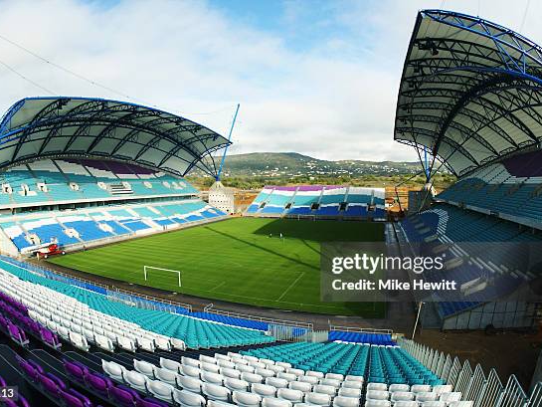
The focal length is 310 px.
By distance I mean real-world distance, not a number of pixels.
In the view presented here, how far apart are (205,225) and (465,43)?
144ft

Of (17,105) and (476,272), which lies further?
(17,105)

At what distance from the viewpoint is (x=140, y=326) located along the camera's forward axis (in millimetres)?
11457

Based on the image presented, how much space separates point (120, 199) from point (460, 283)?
160 feet

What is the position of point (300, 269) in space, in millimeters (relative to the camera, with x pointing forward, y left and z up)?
(26956, -2592, -5753)

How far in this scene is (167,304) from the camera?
20.0 metres

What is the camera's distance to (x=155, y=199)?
57453 millimetres

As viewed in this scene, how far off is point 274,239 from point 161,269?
17130mm

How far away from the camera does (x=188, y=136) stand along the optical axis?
55053 mm

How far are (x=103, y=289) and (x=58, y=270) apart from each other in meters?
9.14

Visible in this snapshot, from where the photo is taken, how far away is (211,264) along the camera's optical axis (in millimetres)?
29039

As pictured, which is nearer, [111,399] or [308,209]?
[111,399]

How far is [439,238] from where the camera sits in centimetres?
2781

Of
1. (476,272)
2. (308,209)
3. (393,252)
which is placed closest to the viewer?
(476,272)

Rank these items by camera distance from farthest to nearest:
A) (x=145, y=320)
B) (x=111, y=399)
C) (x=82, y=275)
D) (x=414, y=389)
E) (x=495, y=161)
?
1. (x=495, y=161)
2. (x=82, y=275)
3. (x=145, y=320)
4. (x=414, y=389)
5. (x=111, y=399)

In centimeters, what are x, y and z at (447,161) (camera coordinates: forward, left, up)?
(5089, -2877, 682)

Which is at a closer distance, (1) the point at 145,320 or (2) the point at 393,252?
(1) the point at 145,320

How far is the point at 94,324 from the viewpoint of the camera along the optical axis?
9701 millimetres

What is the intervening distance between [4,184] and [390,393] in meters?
48.7

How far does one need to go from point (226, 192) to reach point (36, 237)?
37.9 metres

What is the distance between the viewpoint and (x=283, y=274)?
2572 centimetres

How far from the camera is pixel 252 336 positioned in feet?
44.1

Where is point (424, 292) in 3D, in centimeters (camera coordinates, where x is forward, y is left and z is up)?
(1985, -978, -567)
